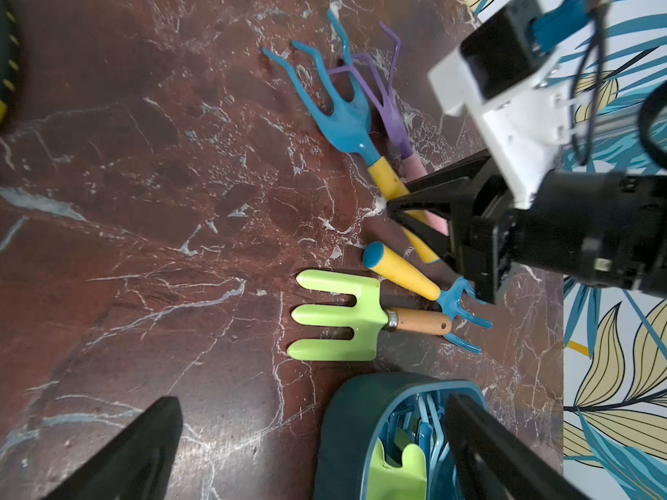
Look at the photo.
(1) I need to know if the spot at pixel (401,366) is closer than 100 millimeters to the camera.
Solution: No
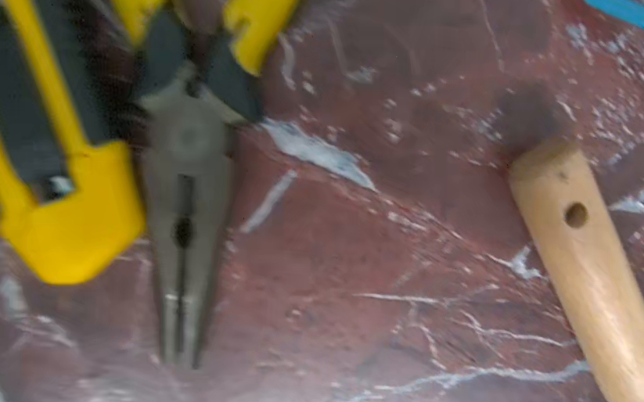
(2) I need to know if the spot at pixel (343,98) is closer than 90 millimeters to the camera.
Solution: No
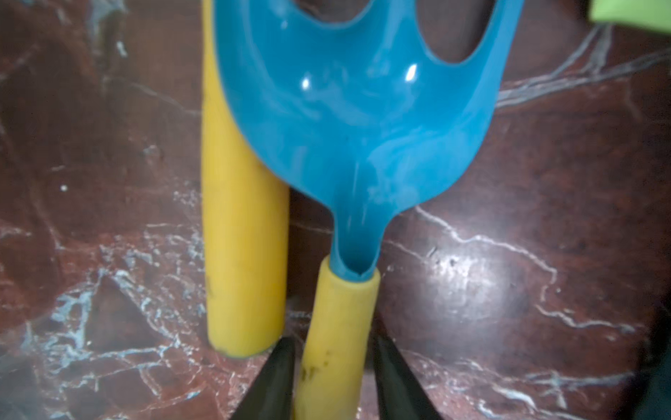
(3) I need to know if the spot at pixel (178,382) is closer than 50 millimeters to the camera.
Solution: No
